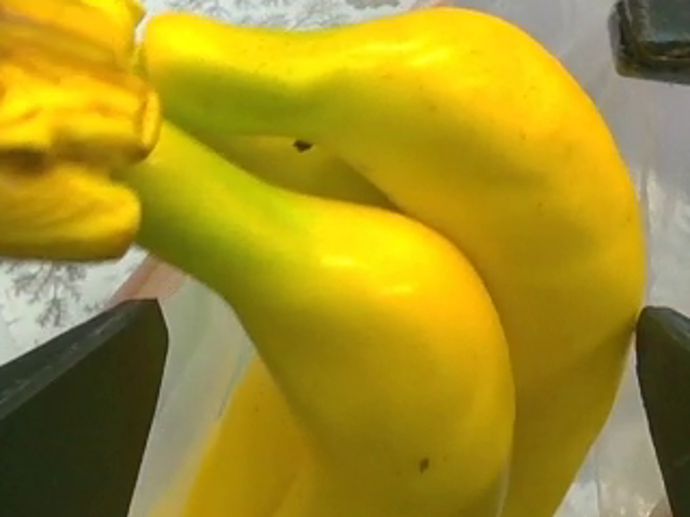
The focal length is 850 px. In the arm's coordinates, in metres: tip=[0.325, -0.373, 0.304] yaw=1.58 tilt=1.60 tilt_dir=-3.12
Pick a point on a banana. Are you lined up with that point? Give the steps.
Banana: at (371, 322)
Where the gripper would land, going straight down: (397, 323)
Gap right in the picture ~ -0.015 m
Gap up in the picture ~ -0.025 m
Picture right, in the arm's axes = (cos(yaw), sin(yaw)) = (cos(1.58), sin(1.58)) = (-0.009, 1.000)
Picture up, in the arm's axes = (-sin(yaw), cos(yaw)) = (-1.000, -0.009)
Move = gap right * picture right + gap up * picture up = -0.015 * (-0.009, 1.000) + (-0.025) * (-1.000, -0.009) = (0.025, -0.015) m
New position = tip + move = (0.325, -0.373) + (0.025, -0.015) = (0.350, -0.388) m
Length of the move = sqrt(0.025**2 + (-0.015)**2) = 0.029 m
Lined up (within 0.02 m)? 0.029 >= 0.02, so no
